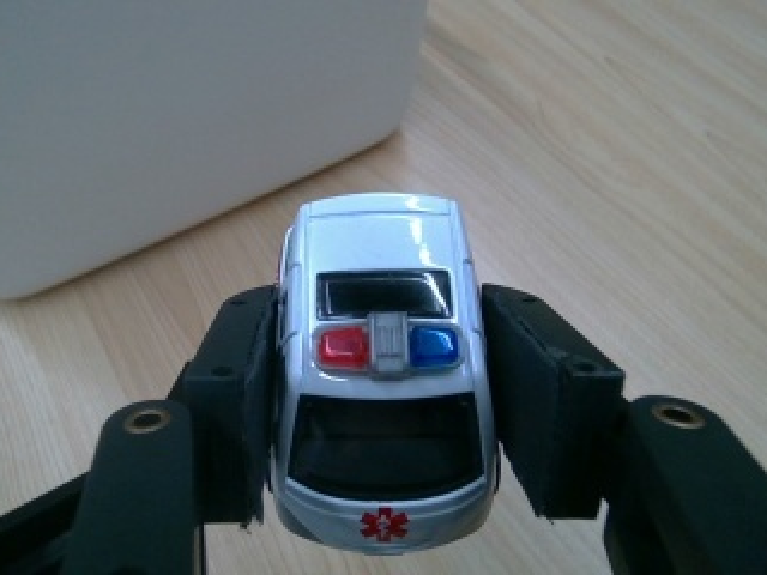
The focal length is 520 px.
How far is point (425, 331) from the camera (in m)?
0.087
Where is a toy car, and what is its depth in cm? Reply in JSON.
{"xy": [384, 470], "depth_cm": 8.1}
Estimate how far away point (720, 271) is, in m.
0.247
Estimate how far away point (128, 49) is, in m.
0.159
